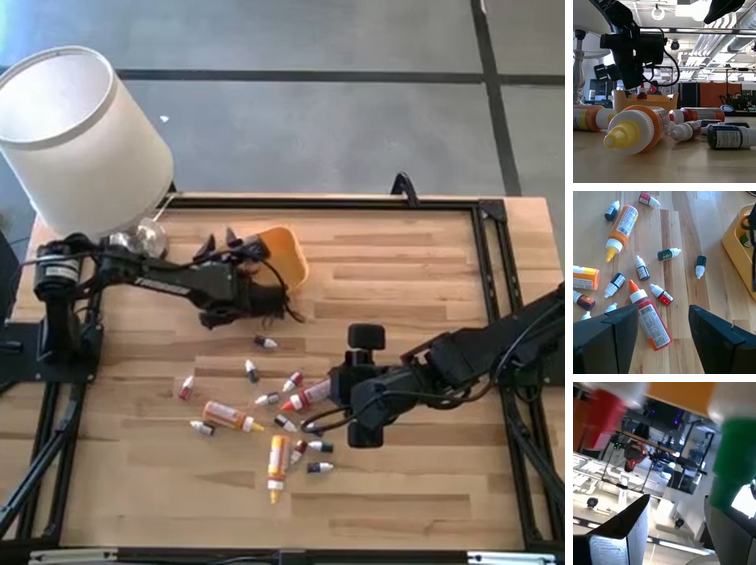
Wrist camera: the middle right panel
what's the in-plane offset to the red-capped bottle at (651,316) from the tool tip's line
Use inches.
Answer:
Left 0.4 inches, down 3.3 inches.
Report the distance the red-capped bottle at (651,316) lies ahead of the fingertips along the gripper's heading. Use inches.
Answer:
5.0 inches.
